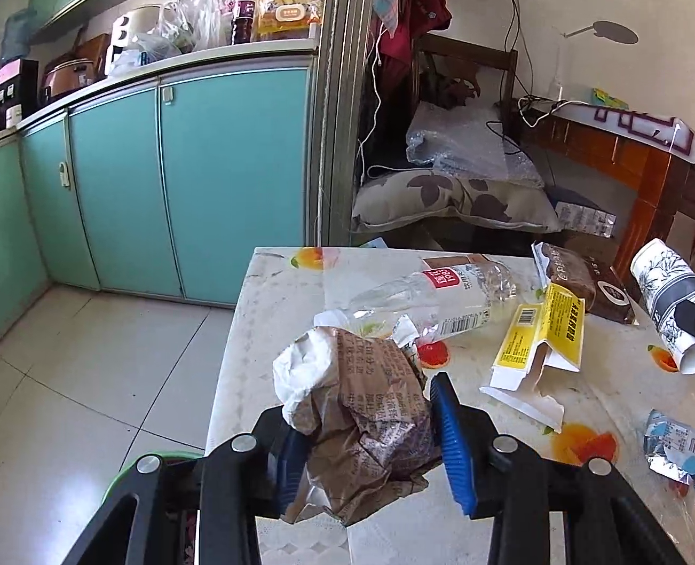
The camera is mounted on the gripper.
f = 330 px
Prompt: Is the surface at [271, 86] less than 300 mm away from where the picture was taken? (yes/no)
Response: no

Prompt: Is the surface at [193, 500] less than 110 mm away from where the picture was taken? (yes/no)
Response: yes

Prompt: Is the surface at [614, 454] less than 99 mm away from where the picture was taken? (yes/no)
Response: no

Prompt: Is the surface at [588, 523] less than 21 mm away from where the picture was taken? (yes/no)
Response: no

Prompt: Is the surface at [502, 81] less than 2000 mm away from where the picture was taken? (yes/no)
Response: yes

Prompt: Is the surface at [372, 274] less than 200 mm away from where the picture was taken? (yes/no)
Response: no

